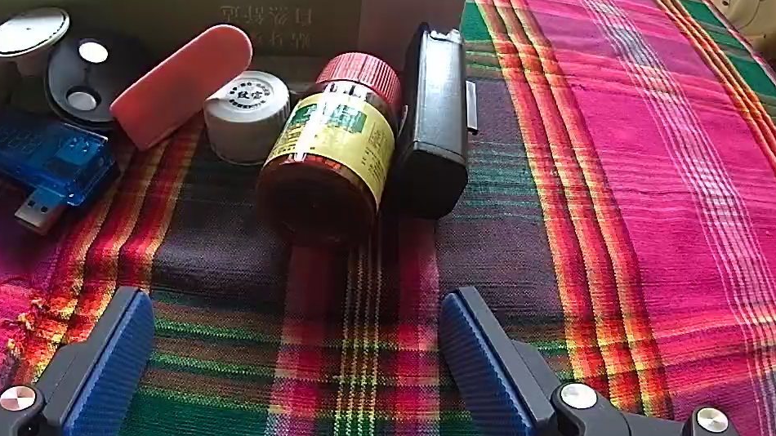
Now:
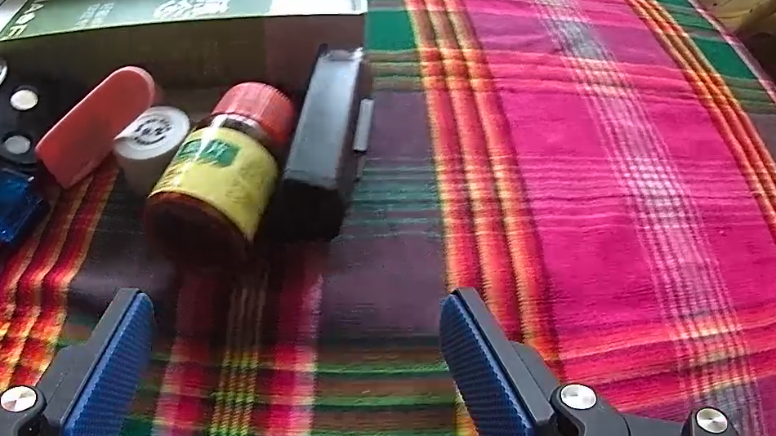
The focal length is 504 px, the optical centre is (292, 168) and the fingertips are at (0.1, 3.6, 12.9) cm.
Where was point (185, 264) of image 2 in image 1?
[301, 236]
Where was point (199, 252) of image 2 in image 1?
[322, 223]
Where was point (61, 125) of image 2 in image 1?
[145, 80]
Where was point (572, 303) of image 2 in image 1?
[657, 287]
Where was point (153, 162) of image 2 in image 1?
[252, 127]
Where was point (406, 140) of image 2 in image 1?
[494, 126]
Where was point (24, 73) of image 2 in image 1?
[85, 27]
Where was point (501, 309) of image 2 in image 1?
[601, 291]
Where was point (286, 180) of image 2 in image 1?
[415, 151]
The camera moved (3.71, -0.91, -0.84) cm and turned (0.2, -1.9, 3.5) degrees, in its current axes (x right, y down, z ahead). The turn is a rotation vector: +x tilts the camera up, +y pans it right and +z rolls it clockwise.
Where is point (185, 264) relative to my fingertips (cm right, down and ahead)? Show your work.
Match in image 1: (301, 236)
Lens distortion: small
Corrected for the turn = (301, 236) rotated by (-0.2, 1.9, -3.5) degrees = (322, 237)
Shift in x = 322 - 185 = 137 px
Pixels from centre = 322 - 292 = 30 px
Depth = (focal length · move right - pixels from centre · move ahead) / shift = (504 · 3.71 - 30 · (-0.84)) / 137 = (1869.84 - (-25.2)) / 137 = 1895.04 / 137 = 13.8 cm
Right of the camera = (x - centre x) · depth / focal length = (185 - 292) · 13.8 / 504 = -2.9 cm
Down from the camera = (y - centre y) · depth / focal length = (264 - 168) · 13.8 / 504 = 2.6 cm
From the fingertips = (right, down, depth) - fingertips = (-2.9, 2.6, 13.8) - (0.1, 3.6, 12.9) = (-3.0, -1.0, 0.9) cm
Would the fingertips close on that exact spot? maybe
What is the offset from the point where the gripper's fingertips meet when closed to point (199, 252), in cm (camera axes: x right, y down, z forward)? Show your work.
Match in image 1: (322, 223)
Lens distortion: small
Corrected for the turn = (322, 223) rotated by (-0.2, 1.9, -3.5) degrees = (342, 222)
Shift in x = 342 - 199 = 143 px
Pixels from centre = 342 - 292 = 50 px
Depth = (focal length · move right - pixels from centre · move ahead) / shift = (504 · 3.71 - 50 · (-0.84)) / 143 = (1869.84 - (-42)) / 143 = 1911.84 / 143 = 13.4 cm
Right of the camera = (x - centre x) · depth / focal length = (199 - 292) · 13.4 / 504 = -2.5 cm
Down from the camera = (y - centre y) · depth / focal length = (252 - 168) · 13.4 / 504 = 2.2 cm
From the fingertips = (right, down, depth) - fingertips = (-2.5, 2.2, 13.4) - (0.1, 3.6, 12.9) = (-2.6, -1.4, 0.5) cm
Would the fingertips close on that exact spot? maybe
